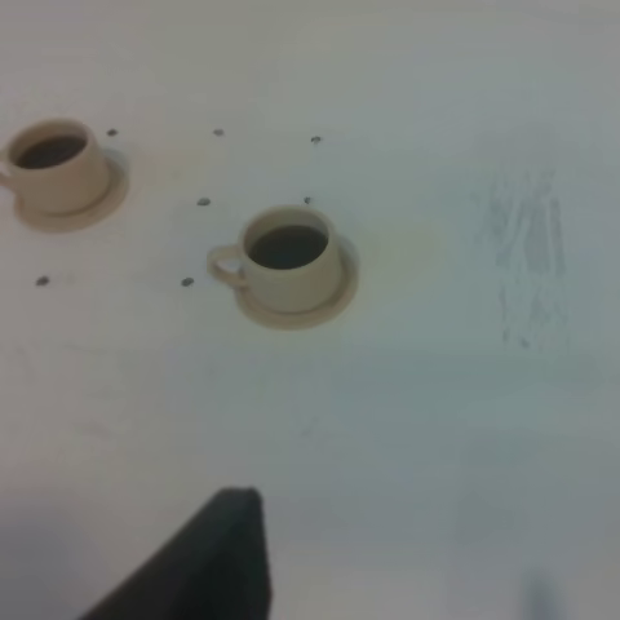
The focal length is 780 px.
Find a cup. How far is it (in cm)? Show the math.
Pixel: (58, 173)
Edge pixels: (31, 127), (73, 213)
Apparent size = sqrt((73 - 31)^2 + (213 - 127)^2) = 96 px
Real size ≈ 6.4 cm
Depth = focal length * real size / apparent size = 780 * 6.4 / 96 = 52.0 cm
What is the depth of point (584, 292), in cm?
46.0
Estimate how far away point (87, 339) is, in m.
0.452
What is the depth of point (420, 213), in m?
0.510
